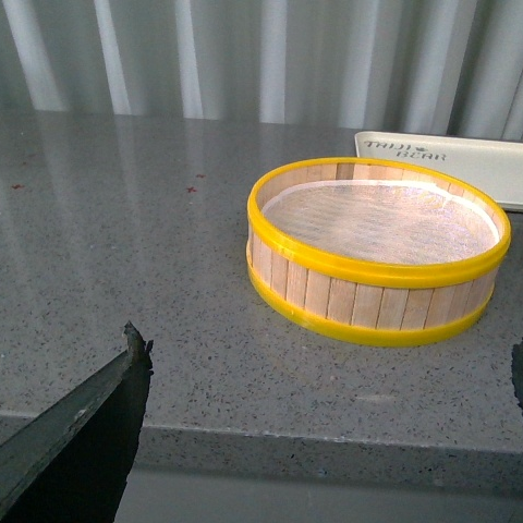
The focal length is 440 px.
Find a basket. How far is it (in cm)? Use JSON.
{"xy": [357, 299], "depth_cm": 29.4}
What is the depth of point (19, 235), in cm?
42.4
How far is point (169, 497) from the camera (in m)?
0.26
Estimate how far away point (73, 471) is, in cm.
6.9
